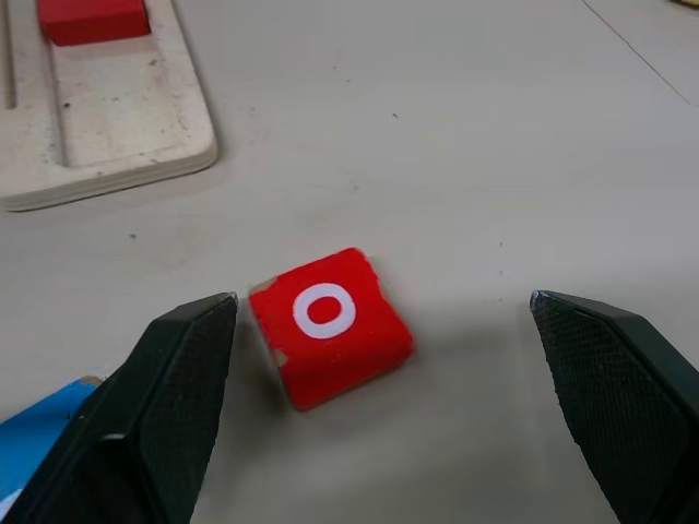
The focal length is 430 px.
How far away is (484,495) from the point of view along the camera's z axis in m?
0.088

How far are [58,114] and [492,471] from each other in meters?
0.150

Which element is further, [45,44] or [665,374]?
[45,44]

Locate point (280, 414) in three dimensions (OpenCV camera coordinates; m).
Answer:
(-0.014, 0.033, 0.093)

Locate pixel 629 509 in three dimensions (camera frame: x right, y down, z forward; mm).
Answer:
(46, 39, 67)

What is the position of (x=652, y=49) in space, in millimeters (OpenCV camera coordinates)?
(127, -87, 174)

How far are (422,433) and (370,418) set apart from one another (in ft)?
0.038

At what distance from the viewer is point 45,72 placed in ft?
0.430

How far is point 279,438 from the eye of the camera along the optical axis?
0.091m

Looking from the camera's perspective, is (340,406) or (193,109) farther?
(193,109)

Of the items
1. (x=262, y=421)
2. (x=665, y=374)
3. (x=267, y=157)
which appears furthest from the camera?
(x=267, y=157)

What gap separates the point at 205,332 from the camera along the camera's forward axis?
0.254 ft

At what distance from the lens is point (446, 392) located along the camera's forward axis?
9.8cm

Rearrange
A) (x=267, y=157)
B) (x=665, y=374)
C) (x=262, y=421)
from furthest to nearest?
(x=267, y=157)
(x=262, y=421)
(x=665, y=374)

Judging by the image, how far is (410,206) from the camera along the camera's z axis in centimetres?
12.3

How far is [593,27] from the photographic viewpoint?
0.585ft

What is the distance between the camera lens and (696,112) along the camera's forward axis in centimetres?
15.7

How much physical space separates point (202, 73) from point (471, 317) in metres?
0.115

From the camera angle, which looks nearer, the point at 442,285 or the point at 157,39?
the point at 442,285

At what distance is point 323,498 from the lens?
3.40 inches

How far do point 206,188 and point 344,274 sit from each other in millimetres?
48

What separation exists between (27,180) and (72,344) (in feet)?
0.154

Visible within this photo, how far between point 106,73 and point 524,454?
16.0cm
